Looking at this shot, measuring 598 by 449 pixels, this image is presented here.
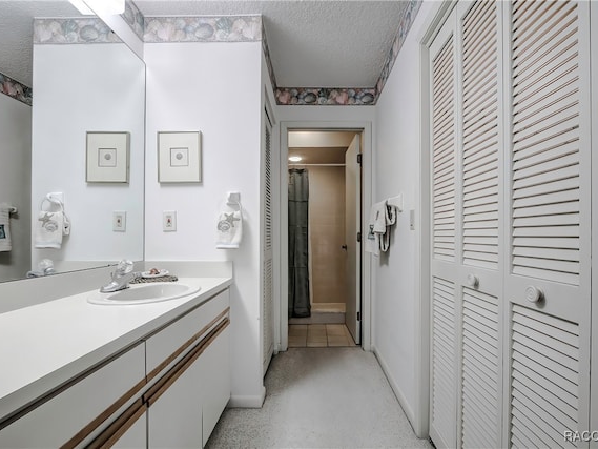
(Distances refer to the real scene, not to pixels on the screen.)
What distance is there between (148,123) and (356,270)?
82.5 inches

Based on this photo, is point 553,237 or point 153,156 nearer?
point 553,237

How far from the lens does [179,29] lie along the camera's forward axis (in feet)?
5.86

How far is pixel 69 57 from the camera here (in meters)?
1.27

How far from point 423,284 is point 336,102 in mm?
1881

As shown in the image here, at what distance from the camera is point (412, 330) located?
158 cm

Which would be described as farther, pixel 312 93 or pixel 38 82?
pixel 312 93

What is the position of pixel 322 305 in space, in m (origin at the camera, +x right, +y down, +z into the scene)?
(0.33, 1.14, 3.96)

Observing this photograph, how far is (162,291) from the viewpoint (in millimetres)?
1516

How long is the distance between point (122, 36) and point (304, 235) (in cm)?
273

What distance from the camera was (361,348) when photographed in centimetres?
268

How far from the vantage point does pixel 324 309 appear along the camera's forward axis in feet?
12.5

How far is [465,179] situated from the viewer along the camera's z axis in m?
1.12

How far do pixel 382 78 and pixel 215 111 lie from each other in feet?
4.81

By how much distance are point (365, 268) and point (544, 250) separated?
1.95 m

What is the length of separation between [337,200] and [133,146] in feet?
9.26

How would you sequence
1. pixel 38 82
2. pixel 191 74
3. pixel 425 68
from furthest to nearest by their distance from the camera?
pixel 191 74 → pixel 425 68 → pixel 38 82

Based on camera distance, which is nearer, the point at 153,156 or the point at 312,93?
the point at 153,156

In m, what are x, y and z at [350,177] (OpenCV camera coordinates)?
(0.57, -0.52, 3.05)

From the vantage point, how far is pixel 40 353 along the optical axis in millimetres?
644

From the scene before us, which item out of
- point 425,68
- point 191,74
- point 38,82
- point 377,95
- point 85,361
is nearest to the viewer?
point 85,361

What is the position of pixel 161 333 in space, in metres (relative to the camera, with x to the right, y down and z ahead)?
(-0.46, 0.37, 0.96)

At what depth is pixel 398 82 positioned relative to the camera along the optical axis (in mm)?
1881
